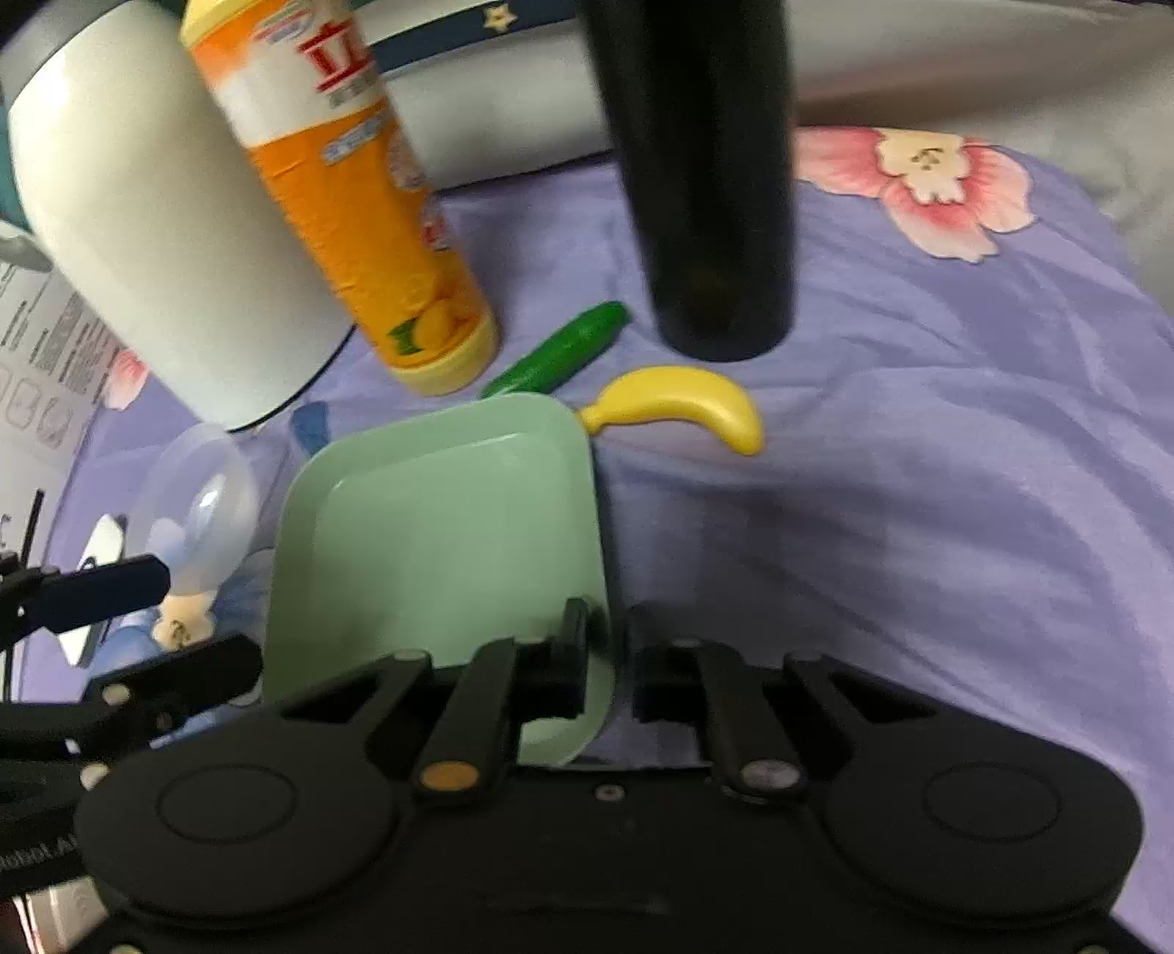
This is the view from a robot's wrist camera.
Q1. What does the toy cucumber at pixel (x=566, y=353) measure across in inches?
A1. Roughly 0.8 inches

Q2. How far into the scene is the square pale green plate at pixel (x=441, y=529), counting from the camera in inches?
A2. Roughly 7.7 inches

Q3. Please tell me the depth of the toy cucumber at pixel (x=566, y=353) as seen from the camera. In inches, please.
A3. Roughly 8.8 inches

